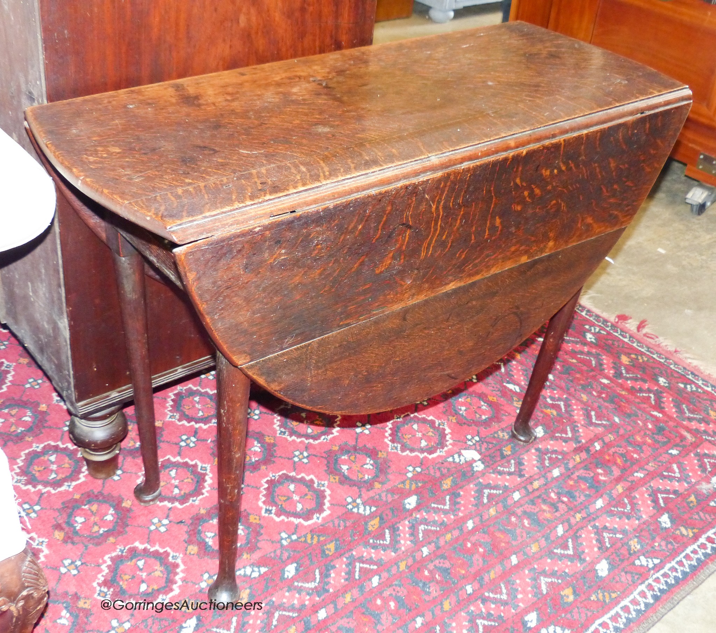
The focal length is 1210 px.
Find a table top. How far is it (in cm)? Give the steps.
Pixel: (331, 122)
Edge pixels: (61, 168), (677, 82)
Size in pixels = sqrt((677 - 61)^2 + (168 - 82)^2) = 622 px
Physical size: about 105.7 cm
Distance from the camera = focal length * physical size / size in pixels = 1210 * 105.7 / 622 = 205.6 cm
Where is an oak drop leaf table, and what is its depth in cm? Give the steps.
Pixel: (366, 213)
Edge pixels: (116, 268), (672, 142)
Size in pixels = sqrt((672 - 116)^2 + (268 - 142)^2) = 570 px
Physical size: about 98.2 cm
Distance from the camera = focal length * physical size / size in pixels = 1210 * 98.2 / 570 = 208.5 cm
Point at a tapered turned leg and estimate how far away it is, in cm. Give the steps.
Pixel: (137, 363)
Edge pixels: (120, 236), (150, 503)
Size in pixels = sqrt((150 - 120)^2 + (503 - 236)^2) = 269 px
Physical size: about 50.4 cm
Distance from the camera = focal length * physical size / size in pixels = 1210 * 50.4 / 269 = 226.7 cm
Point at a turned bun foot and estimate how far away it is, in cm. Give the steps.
Pixel: (99, 440)
Edge pixels: (99, 411), (100, 478)
Size in pixels = sqrt((100 - 99)^2 + (478 - 411)^2) = 67 px
Physical size: about 13.6 cm
Distance from the camera = focal length * physical size / size in pixels = 1210 * 13.6 / 67 = 245.6 cm
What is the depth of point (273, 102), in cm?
212.1
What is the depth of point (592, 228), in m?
2.337
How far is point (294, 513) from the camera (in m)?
2.531
